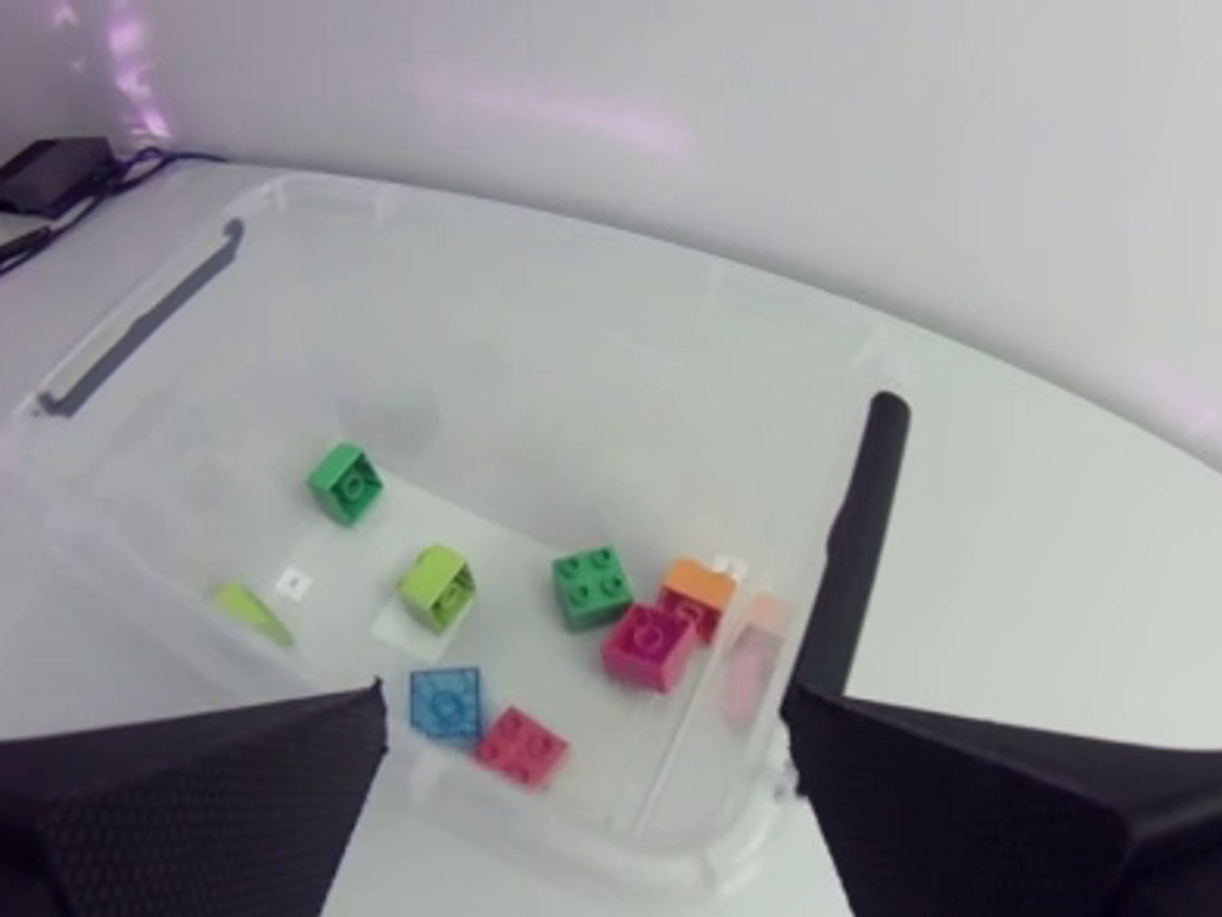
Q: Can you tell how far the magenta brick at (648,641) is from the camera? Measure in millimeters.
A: approx. 320 millimeters
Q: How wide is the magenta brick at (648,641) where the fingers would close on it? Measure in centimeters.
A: approx. 3.7 centimeters
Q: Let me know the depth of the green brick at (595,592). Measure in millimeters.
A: approx. 332 millimeters
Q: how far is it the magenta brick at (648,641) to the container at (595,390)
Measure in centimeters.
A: approx. 11.6 centimeters
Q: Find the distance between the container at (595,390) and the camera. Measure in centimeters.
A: approx. 28.5 centimeters
